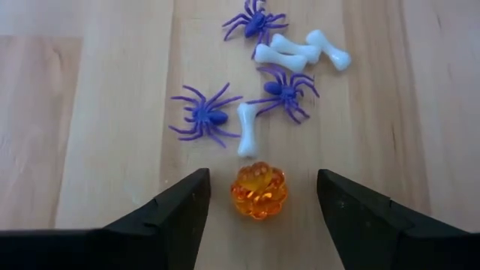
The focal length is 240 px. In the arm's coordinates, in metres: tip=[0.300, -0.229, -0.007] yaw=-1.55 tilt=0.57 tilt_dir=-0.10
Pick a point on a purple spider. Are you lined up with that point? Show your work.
Purple spider: at (208, 117)
Where the gripper would land: (264, 179)
Error right in the image ~ -0.025 m
Error up in the image ~ 0.029 m
Image right, in the arm's axes = (cos(yaw), sin(yaw)) = (cos(-1.55), sin(-1.55)) = (0.021, -1.000)
Image up, in the arm's axes = (-sin(yaw), cos(yaw)) = (1.000, 0.021)
Move = error right * image right + error up * image up = -0.025 * (0.021, -1.000) + 0.029 * (1.000, 0.021) = (0.028, 0.026) m
Target = tip + move = (0.300, -0.229) + (0.028, 0.026) = (0.328, -0.203) m
Length of the move = sqrt(0.028**2 + 0.026**2) = 0.038 m
Lined up (within 0.02 m)? 0.038 >= 0.02, so no
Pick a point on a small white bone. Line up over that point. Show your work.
Small white bone: at (282, 45)
Where the gripper would land: (264, 179)
Error right in the image ~ 0.009 m
Error up in the image ~ 0.065 m
Image right, in the arm's axes = (cos(yaw), sin(yaw)) = (cos(-1.55), sin(-1.55)) = (0.021, -1.000)
Image up, in the arm's axes = (-sin(yaw), cos(yaw)) = (1.000, 0.021)
Move = error right * image right + error up * image up = 0.009 * (0.021, -1.000) + 0.065 * (1.000, 0.021) = (0.065, -0.008) m
Target = tip + move = (0.300, -0.229) + (0.065, -0.008) = (0.365, -0.237) m
Length of the move = sqrt(0.065**2 + (-0.008)**2) = 0.065 m
Lined up before the move (within 0.02 m)? 0.065 >= 0.02, so no
